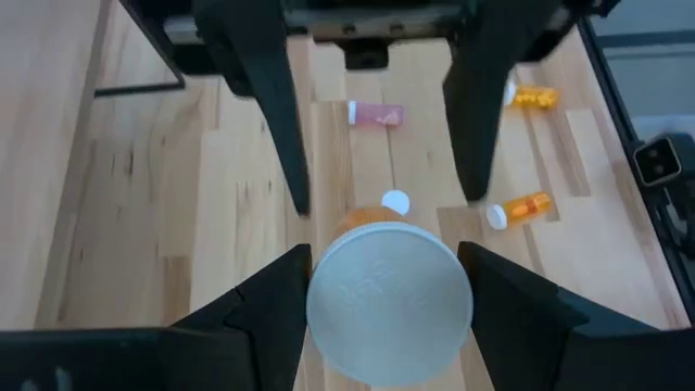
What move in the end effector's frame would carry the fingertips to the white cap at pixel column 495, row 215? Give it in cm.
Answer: Right: 14.3 centimetres, down: 8.9 centimetres and forward: 24.9 centimetres
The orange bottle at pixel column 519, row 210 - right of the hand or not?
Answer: Yes
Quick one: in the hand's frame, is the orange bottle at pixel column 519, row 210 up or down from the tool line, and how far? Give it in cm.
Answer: Down: 8.4 centimetres
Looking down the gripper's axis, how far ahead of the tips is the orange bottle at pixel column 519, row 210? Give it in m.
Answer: Around 0.252 metres
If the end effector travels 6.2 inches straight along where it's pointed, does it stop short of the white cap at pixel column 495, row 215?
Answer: Yes
